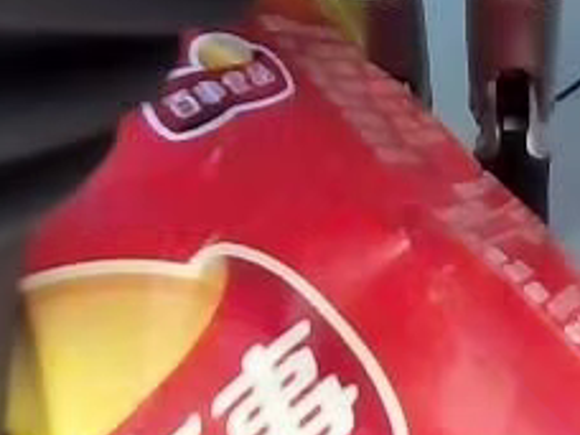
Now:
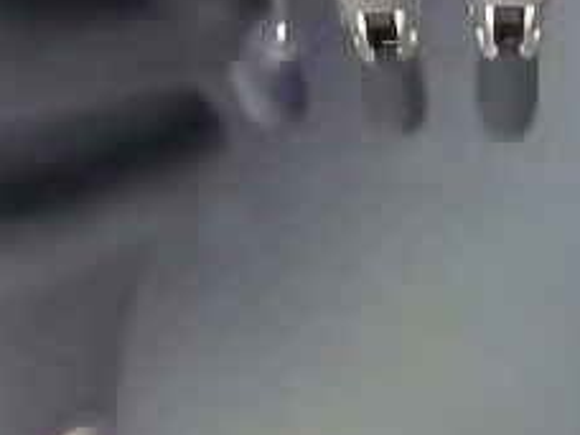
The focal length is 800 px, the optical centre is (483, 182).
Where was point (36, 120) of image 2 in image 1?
on the gripper
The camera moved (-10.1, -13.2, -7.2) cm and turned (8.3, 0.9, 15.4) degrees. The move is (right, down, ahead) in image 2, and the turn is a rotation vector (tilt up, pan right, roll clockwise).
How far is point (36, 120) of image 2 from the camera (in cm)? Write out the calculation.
In image 1: it moves with the camera, so can't triangulate
Depth by eye ≈ 6.0 cm
